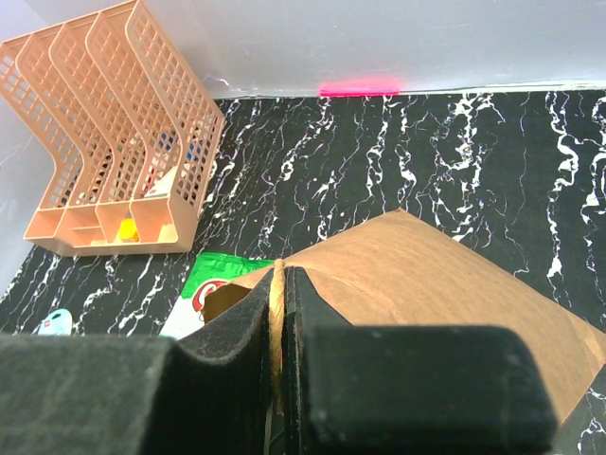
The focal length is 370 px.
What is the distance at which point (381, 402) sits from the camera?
0.030 metres

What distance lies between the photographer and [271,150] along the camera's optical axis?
2.351ft

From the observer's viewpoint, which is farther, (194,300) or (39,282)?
(39,282)

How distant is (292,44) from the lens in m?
0.681

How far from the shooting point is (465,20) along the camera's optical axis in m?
0.551

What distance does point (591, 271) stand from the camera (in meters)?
0.448

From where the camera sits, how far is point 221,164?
29.28 inches

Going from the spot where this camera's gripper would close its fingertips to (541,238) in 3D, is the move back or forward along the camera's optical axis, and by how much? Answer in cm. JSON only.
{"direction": "forward", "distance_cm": 33.5}

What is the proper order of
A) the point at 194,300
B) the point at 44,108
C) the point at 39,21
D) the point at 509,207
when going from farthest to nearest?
the point at 39,21
the point at 44,108
the point at 194,300
the point at 509,207

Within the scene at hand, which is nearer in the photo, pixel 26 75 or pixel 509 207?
pixel 509 207

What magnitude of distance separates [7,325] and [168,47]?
0.627m

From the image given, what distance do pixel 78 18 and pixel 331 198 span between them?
52.0cm

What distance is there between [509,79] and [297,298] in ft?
2.163

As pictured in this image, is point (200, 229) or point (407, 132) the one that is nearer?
point (407, 132)

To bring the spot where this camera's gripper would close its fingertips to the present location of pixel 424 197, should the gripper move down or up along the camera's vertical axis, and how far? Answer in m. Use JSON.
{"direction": "up", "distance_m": 0.067}

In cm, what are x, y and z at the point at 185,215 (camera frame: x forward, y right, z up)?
(65.7, -20.9, 2.7)

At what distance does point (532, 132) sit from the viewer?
21.87 inches

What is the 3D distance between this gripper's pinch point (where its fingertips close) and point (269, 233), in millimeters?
482

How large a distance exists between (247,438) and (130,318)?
2.129 feet

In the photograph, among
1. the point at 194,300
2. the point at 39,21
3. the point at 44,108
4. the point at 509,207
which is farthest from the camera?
the point at 39,21

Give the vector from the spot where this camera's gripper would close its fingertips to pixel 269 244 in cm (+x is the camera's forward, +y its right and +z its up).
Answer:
(47.1, -4.9, -0.5)

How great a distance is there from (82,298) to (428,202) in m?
0.647

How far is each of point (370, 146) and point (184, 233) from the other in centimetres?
35.8

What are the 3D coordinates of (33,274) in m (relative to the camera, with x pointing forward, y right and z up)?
(0.780, -0.572, -0.092)

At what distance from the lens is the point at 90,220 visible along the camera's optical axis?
699 mm

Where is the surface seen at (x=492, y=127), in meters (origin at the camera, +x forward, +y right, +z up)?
(0.583, 0.298, 0.163)

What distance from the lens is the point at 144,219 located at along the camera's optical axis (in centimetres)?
66.5
